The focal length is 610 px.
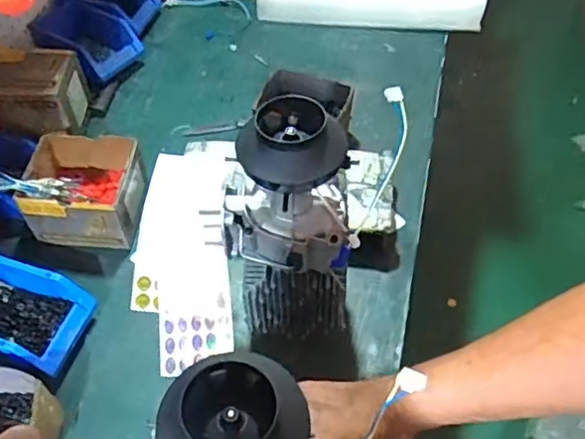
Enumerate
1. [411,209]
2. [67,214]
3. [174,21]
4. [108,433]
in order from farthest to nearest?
[174,21], [411,209], [67,214], [108,433]

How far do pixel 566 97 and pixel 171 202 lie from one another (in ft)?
5.589

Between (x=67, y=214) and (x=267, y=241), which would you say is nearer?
(x=267, y=241)

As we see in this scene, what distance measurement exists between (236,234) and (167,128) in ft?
1.478

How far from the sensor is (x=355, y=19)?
1209 millimetres

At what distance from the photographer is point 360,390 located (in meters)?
0.520

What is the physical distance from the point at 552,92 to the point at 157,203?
5.627ft

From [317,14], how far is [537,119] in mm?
1209

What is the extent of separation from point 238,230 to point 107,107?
0.531 meters

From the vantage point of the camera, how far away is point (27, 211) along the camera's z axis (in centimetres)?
83.1

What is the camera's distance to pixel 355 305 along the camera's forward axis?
83.5 centimetres

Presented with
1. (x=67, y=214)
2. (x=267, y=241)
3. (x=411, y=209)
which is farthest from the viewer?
(x=411, y=209)

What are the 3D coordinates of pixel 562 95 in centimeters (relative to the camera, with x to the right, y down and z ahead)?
(91.0, -41.7, 213.3)

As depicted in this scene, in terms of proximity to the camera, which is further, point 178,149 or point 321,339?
point 178,149

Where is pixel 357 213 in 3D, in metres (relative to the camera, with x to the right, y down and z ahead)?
(0.090, -0.009, 0.871)

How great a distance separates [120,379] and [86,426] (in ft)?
0.226

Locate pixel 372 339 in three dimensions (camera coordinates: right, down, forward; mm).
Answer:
(106, 158, 819)

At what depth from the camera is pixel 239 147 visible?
59.3cm

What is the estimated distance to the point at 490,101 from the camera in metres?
2.210

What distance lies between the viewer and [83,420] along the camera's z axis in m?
0.752

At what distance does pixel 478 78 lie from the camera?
227.8 cm

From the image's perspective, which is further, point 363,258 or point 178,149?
point 178,149

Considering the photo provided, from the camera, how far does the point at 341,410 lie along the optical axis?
51.4cm
